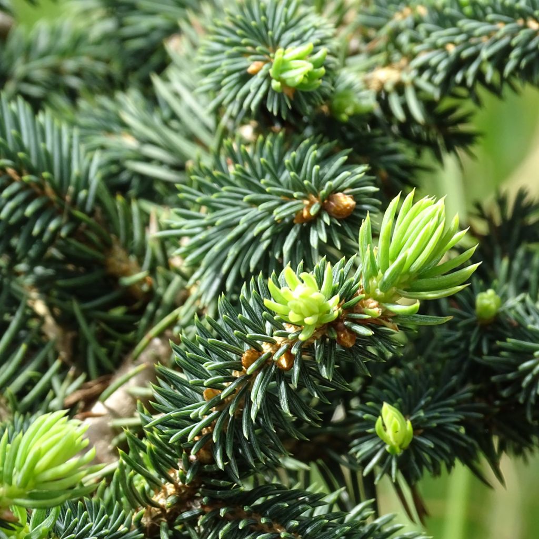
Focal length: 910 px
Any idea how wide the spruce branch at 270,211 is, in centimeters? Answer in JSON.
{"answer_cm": 1.9}
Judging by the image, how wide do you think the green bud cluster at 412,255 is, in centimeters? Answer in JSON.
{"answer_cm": 1.5}
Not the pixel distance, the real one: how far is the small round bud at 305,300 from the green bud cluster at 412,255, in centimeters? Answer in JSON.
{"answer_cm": 1.5}
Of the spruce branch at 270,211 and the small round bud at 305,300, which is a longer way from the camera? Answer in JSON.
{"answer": "spruce branch"}
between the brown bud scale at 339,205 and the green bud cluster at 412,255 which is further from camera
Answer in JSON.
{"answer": "brown bud scale"}
